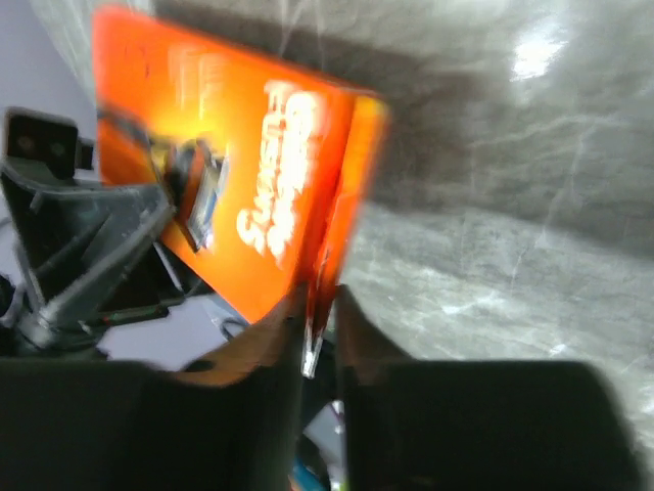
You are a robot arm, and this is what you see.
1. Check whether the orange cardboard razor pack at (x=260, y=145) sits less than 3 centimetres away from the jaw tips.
Nope
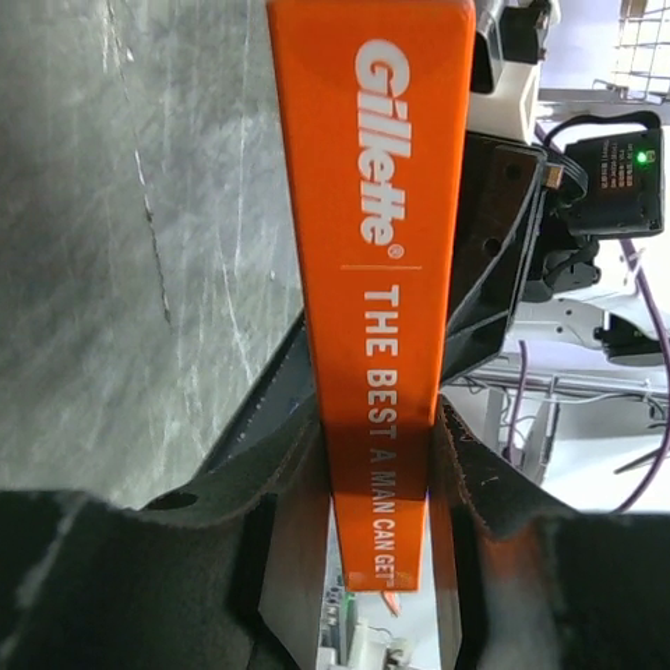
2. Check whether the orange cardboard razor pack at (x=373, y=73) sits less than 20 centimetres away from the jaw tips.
Yep
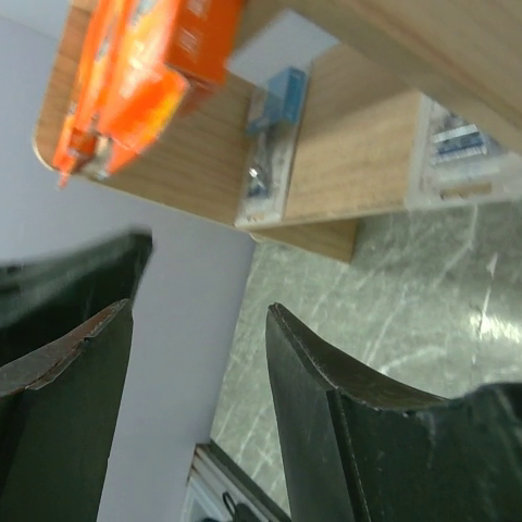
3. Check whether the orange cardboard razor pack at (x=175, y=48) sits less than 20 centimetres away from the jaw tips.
Yep
